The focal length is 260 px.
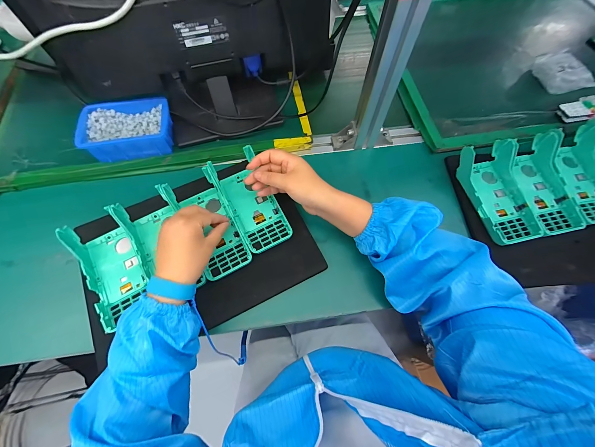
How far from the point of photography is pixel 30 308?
43.1 centimetres

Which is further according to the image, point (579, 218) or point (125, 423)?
point (579, 218)

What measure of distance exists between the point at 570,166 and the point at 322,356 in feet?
1.817

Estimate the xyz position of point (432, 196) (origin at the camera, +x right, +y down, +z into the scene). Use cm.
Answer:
(25.2, -4.9, 48.5)

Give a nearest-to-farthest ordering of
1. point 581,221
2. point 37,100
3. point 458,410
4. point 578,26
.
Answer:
point 458,410
point 581,221
point 37,100
point 578,26

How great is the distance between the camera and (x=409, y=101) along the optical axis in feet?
1.783

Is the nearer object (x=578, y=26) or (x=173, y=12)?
(x=173, y=12)

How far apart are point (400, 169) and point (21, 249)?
683 mm

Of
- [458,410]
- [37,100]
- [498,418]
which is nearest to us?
[498,418]

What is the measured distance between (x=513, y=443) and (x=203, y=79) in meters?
0.574

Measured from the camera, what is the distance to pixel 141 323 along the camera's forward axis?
300mm

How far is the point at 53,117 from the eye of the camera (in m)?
0.516

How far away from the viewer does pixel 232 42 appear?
16.61 inches

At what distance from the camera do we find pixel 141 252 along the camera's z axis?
0.405m

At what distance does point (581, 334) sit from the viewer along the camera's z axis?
1.754 feet

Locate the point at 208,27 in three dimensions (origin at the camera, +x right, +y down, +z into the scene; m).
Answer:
(-0.136, -0.299, 0.398)

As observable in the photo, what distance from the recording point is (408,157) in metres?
0.506

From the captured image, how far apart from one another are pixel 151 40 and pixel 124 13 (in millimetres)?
43

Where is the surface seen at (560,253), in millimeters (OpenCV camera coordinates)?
(429, 49, 426)

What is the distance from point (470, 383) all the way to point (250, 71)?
1.810 ft

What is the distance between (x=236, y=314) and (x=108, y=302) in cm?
18.6

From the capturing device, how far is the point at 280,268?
0.411 metres

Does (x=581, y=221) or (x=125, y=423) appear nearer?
(x=125, y=423)
